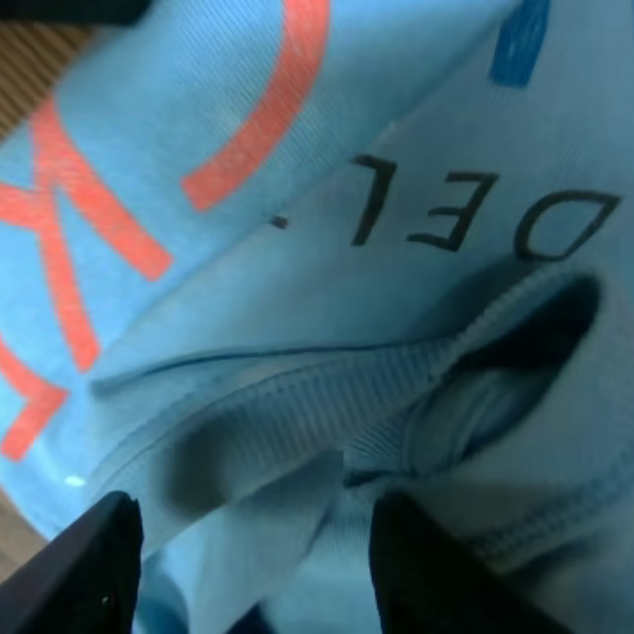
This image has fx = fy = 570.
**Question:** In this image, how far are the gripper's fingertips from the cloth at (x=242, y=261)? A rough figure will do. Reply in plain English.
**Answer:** About 2 inches.

